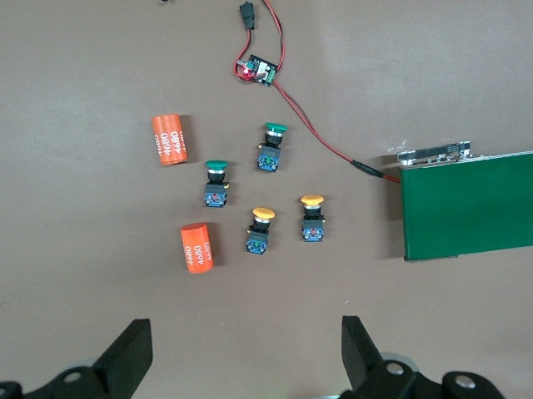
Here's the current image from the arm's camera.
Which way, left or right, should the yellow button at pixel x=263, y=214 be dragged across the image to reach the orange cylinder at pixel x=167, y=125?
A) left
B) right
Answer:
A
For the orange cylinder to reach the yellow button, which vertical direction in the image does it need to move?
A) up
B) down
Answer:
B
